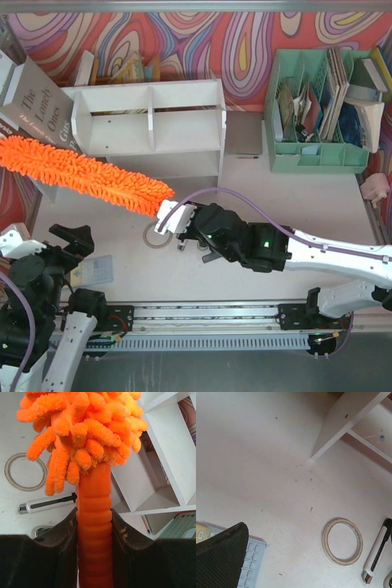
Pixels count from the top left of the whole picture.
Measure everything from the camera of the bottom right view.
Query: Can you measure the white utility knife near (378, 549) to the point at (297, 495)?
(A) 0.338m
(B) 0.206m
Result: B
Query: Estimate how far the point at (312, 552) lies from the point at (242, 440) in the physical scene.
(A) 0.242m
(B) 0.392m
(C) 0.635m
Result: A
Query: Please compute the straight-line distance between the point at (354, 494) and the point at (200, 494).
(A) 0.659m
(B) 0.309m
Result: B
Query: Can you estimate how far the point at (375, 456) is from the point at (243, 517)?
(A) 0.371m
(B) 0.672m
Result: A
Query: distance from camera to the white utility knife near (378, 549)?
(A) 0.464m
(B) 0.268m
(C) 0.155m
Result: A
Query: quick q: the point at (354, 494) farther from cam than the point at (312, 552)?
(A) No
(B) Yes
Result: B
